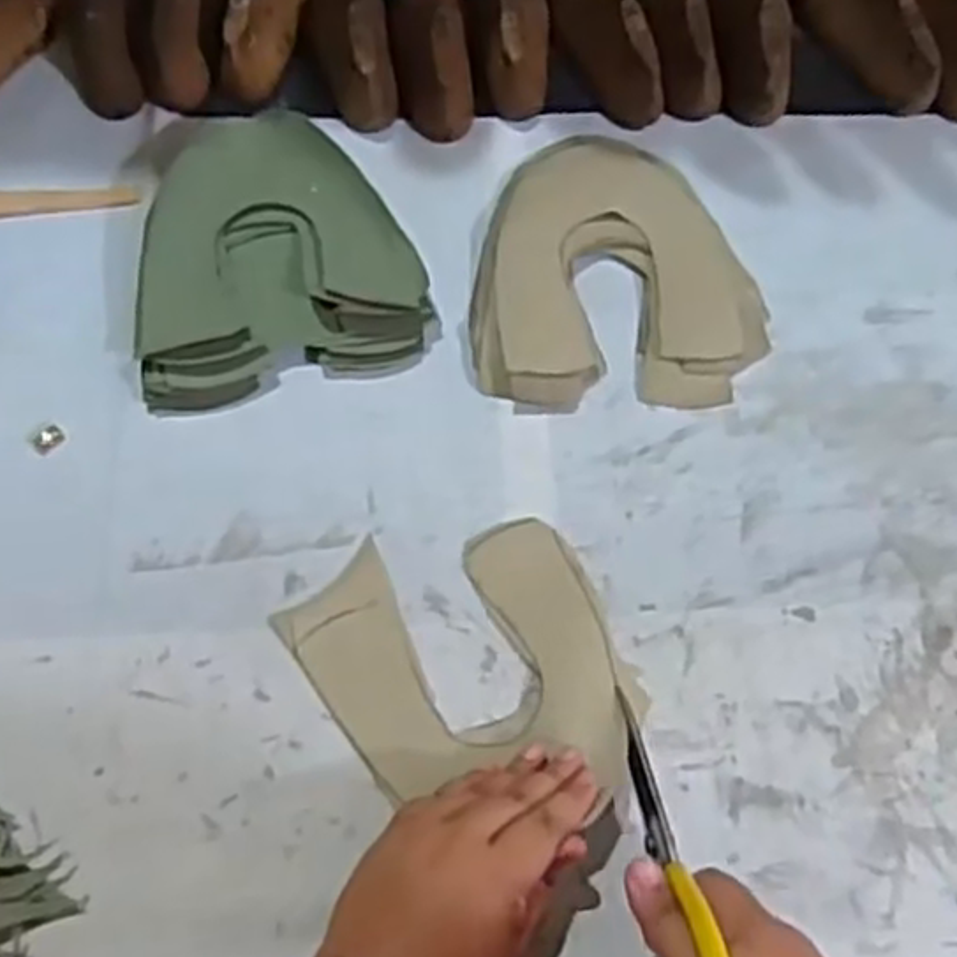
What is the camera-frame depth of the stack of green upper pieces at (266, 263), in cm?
70.9
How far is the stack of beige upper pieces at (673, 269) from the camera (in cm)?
71.9
